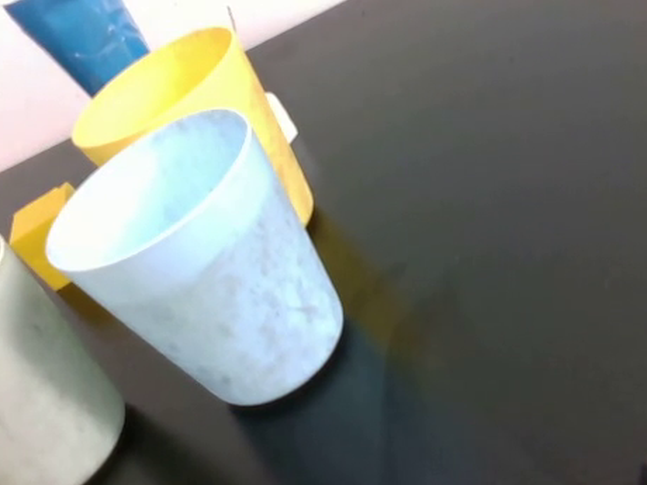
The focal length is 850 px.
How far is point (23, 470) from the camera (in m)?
0.280
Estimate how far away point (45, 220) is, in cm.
40.9
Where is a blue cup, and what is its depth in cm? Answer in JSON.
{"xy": [201, 260], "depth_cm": 23.3}
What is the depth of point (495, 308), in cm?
25.1
